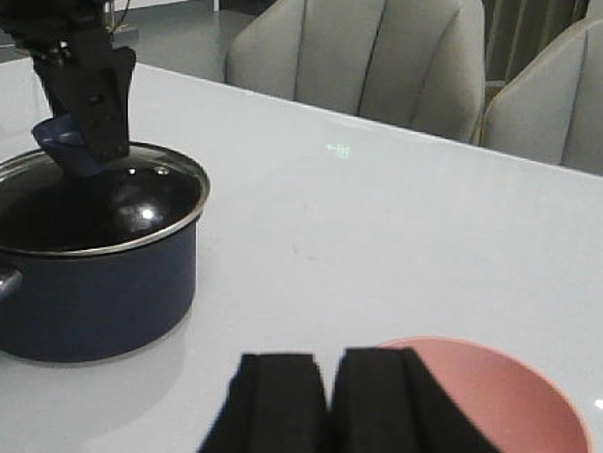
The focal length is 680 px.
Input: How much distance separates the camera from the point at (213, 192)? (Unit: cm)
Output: 72.3 cm.
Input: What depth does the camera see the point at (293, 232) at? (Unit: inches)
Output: 25.7 in.
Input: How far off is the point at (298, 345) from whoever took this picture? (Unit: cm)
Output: 49.7 cm.
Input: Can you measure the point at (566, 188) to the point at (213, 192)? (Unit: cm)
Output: 41.1 cm.
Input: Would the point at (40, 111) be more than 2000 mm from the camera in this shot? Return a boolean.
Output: False
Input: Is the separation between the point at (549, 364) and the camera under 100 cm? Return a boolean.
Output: True
